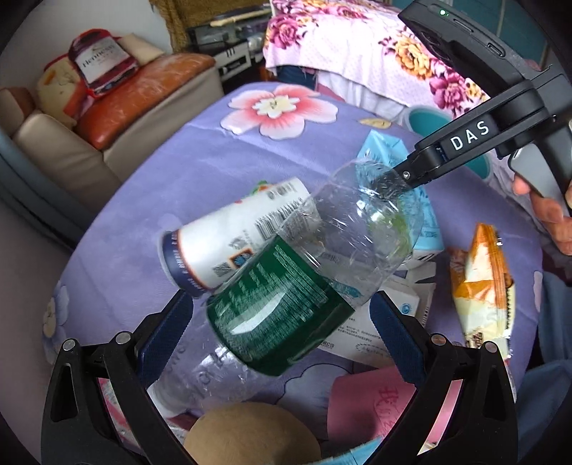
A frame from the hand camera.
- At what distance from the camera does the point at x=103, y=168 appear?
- 58.0 cm, roughly.
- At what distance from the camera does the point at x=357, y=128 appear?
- 24.5 cm, roughly.
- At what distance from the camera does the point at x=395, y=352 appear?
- 7.5 cm, roughly.
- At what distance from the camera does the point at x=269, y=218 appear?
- 14.0 cm, roughly.
